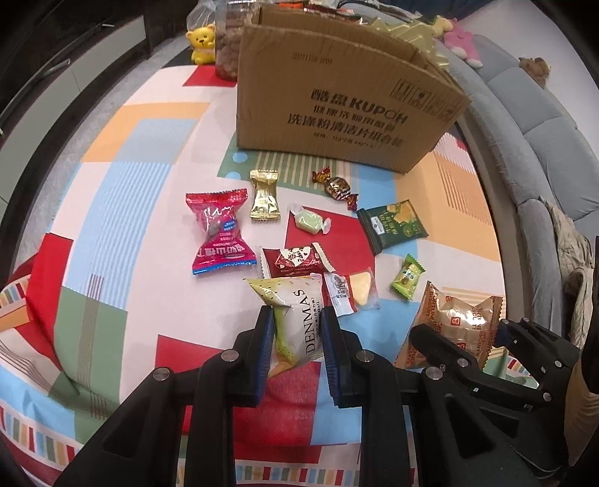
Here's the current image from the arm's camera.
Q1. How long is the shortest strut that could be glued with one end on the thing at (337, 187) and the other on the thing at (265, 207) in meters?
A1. 0.039

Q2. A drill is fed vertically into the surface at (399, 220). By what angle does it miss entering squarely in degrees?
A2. 2

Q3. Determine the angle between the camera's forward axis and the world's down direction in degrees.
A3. 24

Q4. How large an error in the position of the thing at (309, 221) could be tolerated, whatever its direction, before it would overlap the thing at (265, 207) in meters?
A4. 0.013

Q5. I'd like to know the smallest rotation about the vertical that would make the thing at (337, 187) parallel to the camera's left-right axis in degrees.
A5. 39

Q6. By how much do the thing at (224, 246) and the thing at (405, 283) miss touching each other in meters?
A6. 0.138

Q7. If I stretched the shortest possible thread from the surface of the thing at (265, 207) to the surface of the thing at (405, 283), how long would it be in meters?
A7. 0.134

